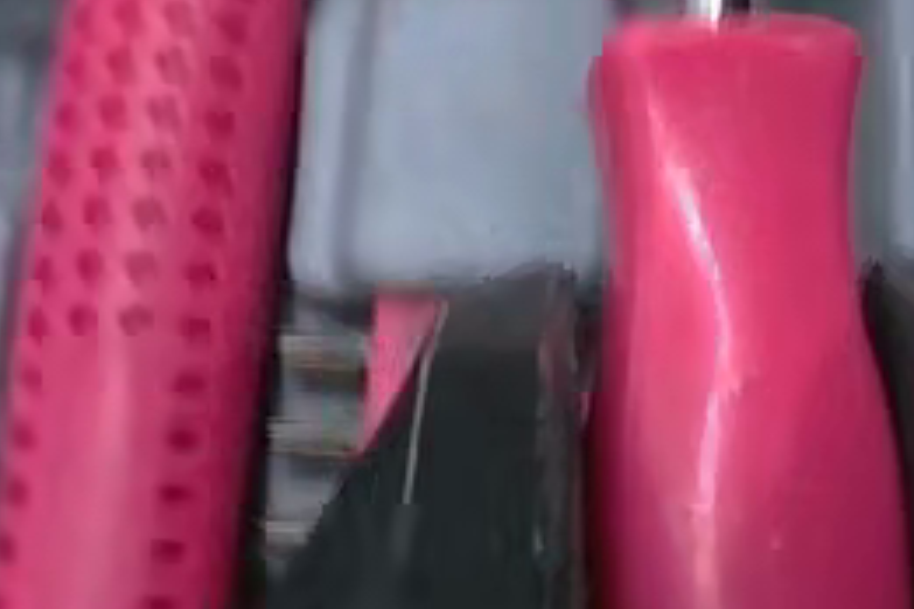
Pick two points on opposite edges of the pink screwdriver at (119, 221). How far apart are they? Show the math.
Physical size ≈ 2.0 cm
Endpoints: (31, 206), (280, 250)
Size in the image = √((280 − 31)² + (250 − 206)²) = 253 px
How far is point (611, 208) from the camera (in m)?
0.097
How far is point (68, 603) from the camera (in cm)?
10.0
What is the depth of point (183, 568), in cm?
10.6
